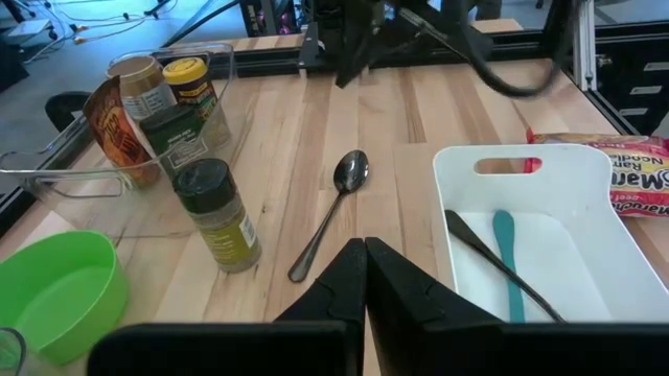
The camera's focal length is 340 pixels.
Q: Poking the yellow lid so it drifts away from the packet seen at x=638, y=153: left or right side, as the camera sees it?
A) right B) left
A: A)
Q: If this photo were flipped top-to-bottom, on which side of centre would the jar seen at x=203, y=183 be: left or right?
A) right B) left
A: B)
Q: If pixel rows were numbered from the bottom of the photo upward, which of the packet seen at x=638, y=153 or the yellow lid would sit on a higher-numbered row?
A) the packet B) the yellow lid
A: B)
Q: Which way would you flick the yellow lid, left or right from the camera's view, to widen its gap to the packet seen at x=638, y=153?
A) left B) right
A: A)
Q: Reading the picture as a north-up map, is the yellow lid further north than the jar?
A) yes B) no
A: A)
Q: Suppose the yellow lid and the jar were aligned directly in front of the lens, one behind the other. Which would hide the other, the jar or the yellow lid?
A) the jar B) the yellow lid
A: A)
